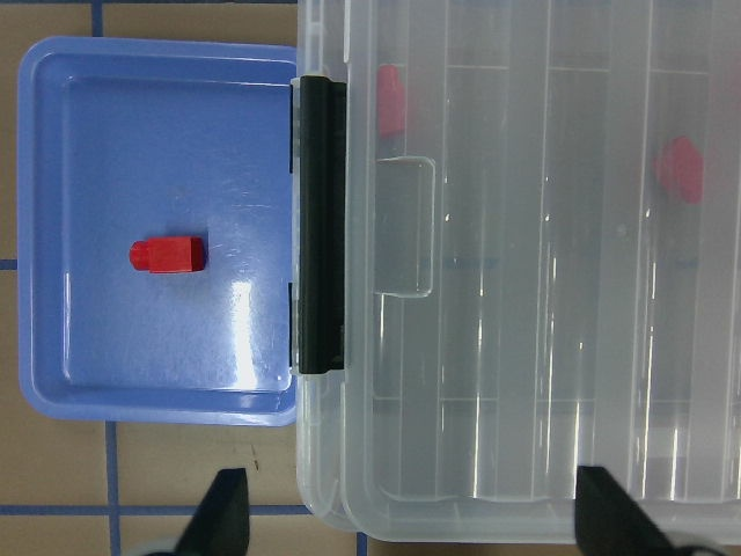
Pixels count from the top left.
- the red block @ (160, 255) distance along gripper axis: 12 inches
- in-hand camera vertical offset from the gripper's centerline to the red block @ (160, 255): up by 2 inches
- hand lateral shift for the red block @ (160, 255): left by 8 inches
